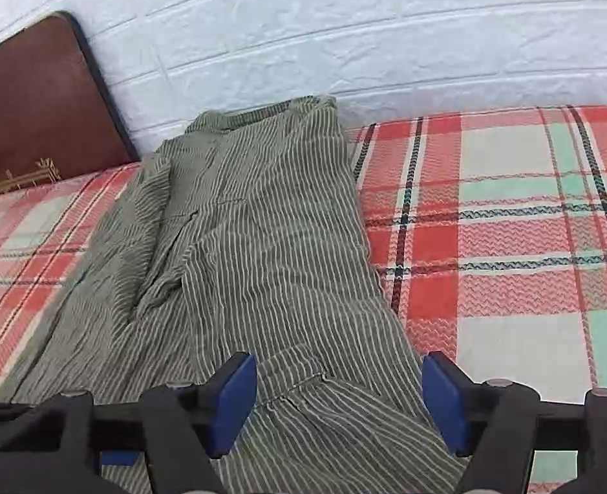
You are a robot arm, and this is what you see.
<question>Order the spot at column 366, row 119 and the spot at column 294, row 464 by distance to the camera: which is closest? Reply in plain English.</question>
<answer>The nearer to the camera, of the spot at column 366, row 119 and the spot at column 294, row 464, is the spot at column 294, row 464.</answer>
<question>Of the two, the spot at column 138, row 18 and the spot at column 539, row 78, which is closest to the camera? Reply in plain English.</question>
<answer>From the camera's viewpoint, the closer of the spot at column 138, row 18 and the spot at column 539, row 78 is the spot at column 539, row 78.</answer>
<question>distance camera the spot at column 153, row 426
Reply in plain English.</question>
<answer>Looking through the camera, the spot at column 153, row 426 is about 80 millimetres away.</answer>
